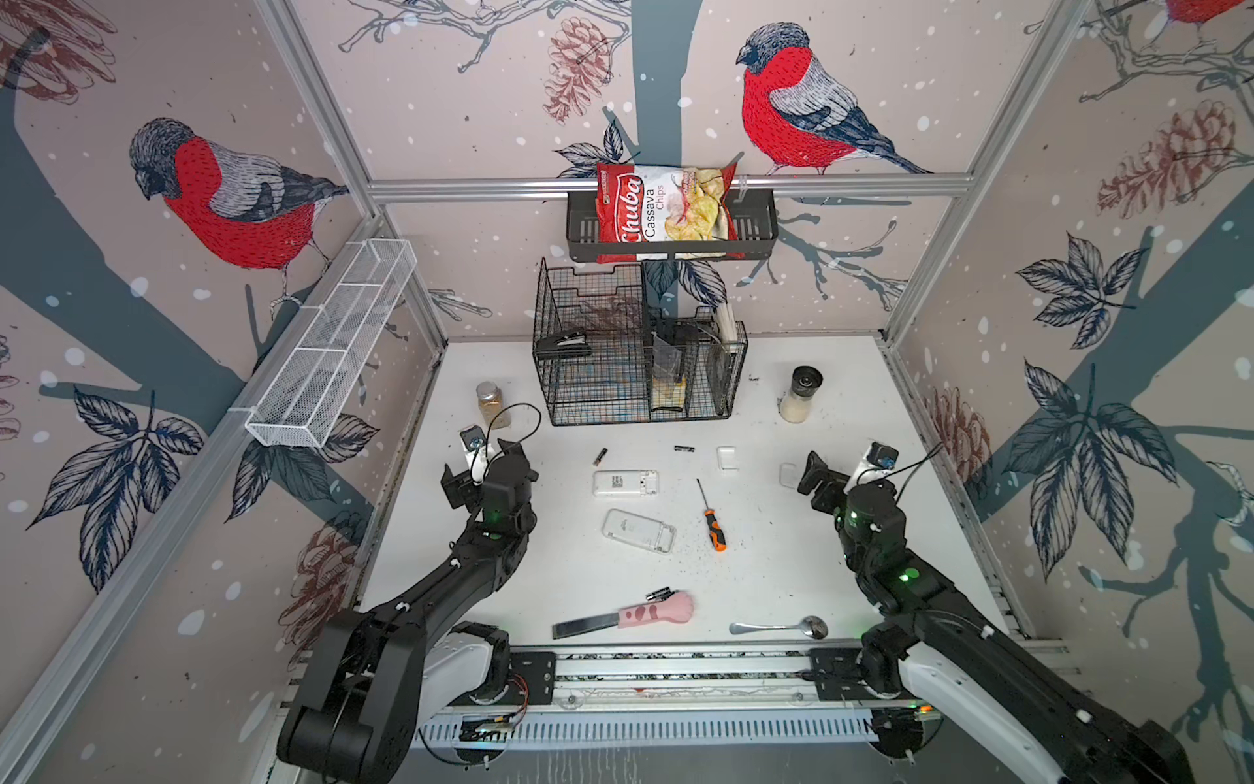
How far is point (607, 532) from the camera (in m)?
0.89
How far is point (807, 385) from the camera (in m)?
0.99
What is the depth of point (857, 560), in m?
0.65
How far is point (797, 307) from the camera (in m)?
1.22
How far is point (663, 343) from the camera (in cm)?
98.2
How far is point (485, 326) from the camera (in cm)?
124.1
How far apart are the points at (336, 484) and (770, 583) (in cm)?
81.4
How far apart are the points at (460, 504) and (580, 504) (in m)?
0.24
